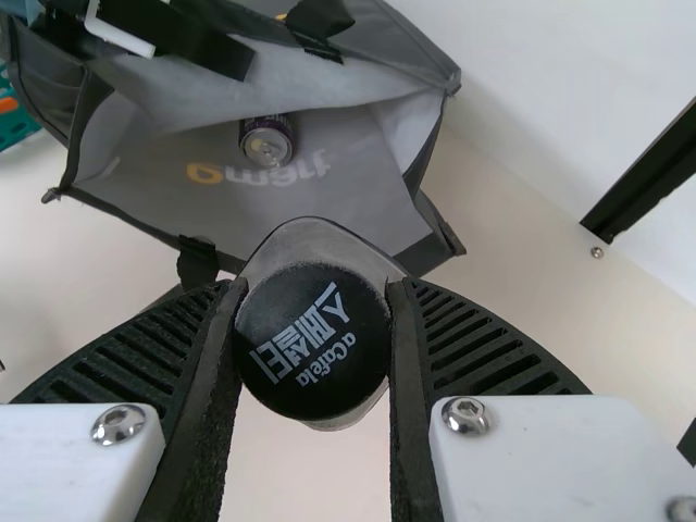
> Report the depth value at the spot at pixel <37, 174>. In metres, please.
0.520 m.
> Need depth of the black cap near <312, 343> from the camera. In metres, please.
0.098 m.
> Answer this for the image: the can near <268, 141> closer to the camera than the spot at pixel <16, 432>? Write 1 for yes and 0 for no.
0
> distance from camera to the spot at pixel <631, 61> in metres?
0.344 m.
